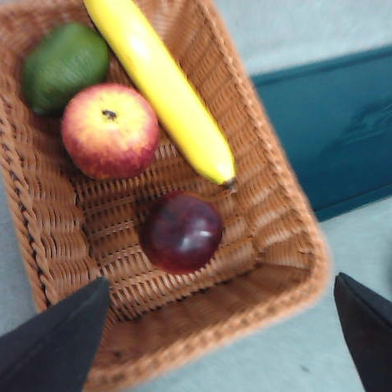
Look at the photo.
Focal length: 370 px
Relative to the camera, the dark maroon glossy plum at column 181, row 233 sits at a depth of 249 millimeters.
A grasp on the dark maroon glossy plum at column 181, row 233 requires a jaw opening of about 55 millimeters.
